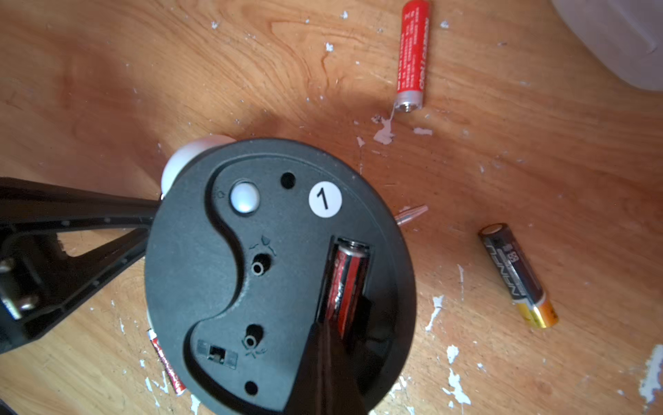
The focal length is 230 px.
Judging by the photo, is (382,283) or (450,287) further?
(450,287)

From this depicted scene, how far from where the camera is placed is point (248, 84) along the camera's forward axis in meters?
0.150

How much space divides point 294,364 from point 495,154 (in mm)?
136

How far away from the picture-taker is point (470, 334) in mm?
130

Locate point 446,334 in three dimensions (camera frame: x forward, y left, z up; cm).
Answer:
(13.3, -7.0, -7.1)

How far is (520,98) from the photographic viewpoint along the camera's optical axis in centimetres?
11.8

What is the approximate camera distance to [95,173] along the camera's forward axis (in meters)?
0.181

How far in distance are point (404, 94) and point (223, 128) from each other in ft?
0.376

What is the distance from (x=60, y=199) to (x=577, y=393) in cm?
28.4

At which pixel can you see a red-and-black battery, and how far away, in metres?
(346,280), 0.090 metres

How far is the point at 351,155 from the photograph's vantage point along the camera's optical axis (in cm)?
13.8

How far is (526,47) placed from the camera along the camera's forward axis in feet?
0.382

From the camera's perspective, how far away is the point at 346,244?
3.57 inches

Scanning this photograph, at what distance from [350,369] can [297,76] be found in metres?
0.141

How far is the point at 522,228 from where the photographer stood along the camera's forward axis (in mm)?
122

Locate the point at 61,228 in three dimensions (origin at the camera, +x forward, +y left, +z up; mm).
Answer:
(115, 130, -12)

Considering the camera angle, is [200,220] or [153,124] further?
[153,124]

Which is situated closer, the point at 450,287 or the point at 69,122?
the point at 450,287
